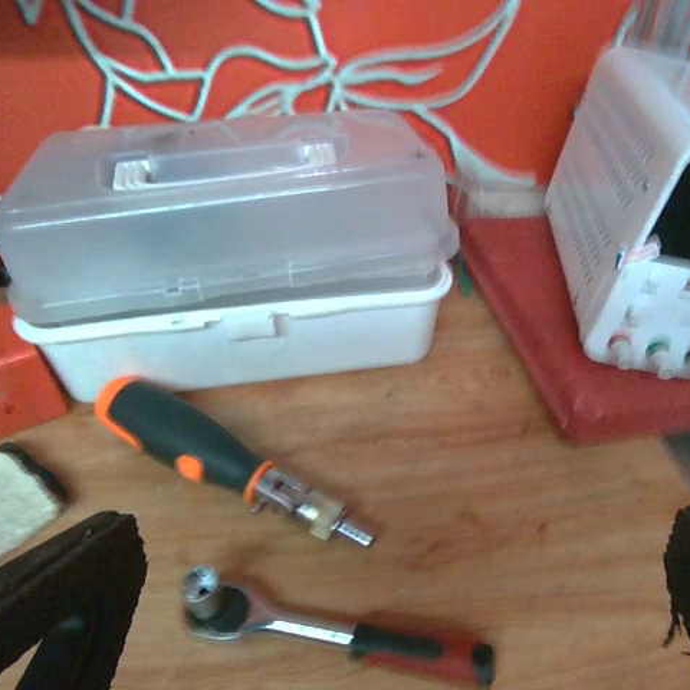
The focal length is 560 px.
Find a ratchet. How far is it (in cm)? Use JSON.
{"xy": [223, 611], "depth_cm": 26.7}
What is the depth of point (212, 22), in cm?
40.2
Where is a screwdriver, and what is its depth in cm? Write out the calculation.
Position in the image: (147, 416)
Endpoints: (102, 390), (366, 546)
Apparent span = √((366 - 102)² + (546 - 390)²) = 307 px
True span ≈ 18.3 cm
Distance = focal length × true span / apparent span = 560 × 18.3 / 307 = 33.4 cm
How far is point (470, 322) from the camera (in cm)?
45.1
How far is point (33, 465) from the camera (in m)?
0.322
